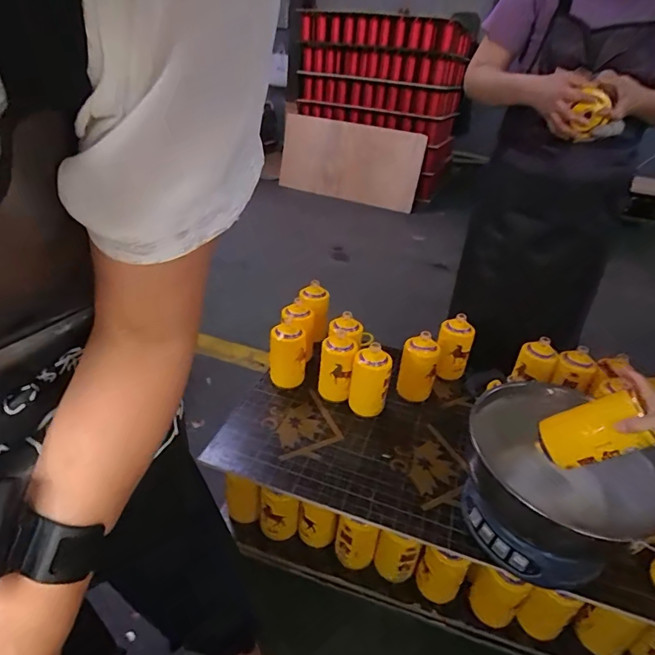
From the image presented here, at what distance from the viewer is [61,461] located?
29.4 centimetres

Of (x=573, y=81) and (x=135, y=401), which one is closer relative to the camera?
(x=135, y=401)

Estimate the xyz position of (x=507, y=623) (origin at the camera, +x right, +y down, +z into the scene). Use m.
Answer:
(0.367, 0.602, 0.906)

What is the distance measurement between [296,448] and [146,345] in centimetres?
73.6

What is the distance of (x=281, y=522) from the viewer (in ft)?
3.181

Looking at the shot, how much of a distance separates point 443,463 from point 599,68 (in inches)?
35.00

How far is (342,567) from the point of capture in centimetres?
98.4

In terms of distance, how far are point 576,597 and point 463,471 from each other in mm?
293

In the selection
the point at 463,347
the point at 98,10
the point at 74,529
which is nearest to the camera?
the point at 98,10

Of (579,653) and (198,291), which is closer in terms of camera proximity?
(198,291)

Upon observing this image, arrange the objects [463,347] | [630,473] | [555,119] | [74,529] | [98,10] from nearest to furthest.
[98,10]
[74,529]
[630,473]
[555,119]
[463,347]

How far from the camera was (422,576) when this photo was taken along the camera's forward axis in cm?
93.0

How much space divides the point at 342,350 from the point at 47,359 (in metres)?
0.750

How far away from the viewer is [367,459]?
1002mm

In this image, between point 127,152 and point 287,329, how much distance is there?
91.8 cm

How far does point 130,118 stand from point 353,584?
1.026m

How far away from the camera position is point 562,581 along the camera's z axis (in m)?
0.764

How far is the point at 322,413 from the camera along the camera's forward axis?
109.7 centimetres

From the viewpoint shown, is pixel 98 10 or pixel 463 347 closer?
pixel 98 10

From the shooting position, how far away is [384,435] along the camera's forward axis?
3.496 ft

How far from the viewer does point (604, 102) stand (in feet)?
2.967

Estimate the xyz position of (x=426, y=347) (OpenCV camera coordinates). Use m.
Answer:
(0.242, 0.048, 1.088)

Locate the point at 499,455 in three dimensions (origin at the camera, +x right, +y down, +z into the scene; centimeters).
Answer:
(34.2, 25.5, 88.8)
